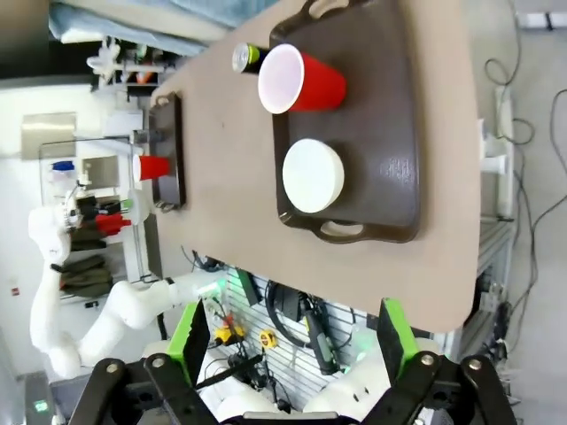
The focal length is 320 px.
1. What depth would a depth sensor at the camera report for point [221, 356], in centimeters? Tell me briefly.
About 117.3cm from the camera.
2. Along the viewing direction, how far away is point [80, 247], in centimeters? Answer in a sentence.
It's about 356.9cm away.
3. What distance is there between point [221, 356] and point [212, 401], in centimeters? Answer in a sentence.
I'd say 26.3cm.
4. Find how much deeper point [212, 401] is than point [268, 297] in this image. [centimeters] Tell me briefly.
by 29.5cm
5. Which one is closer up, point [226, 190] or point [368, 404]? Answer in a sentence.
The nearer one is point [368, 404].
6. is the camera less than 60cm away from point [535, 338]
No.
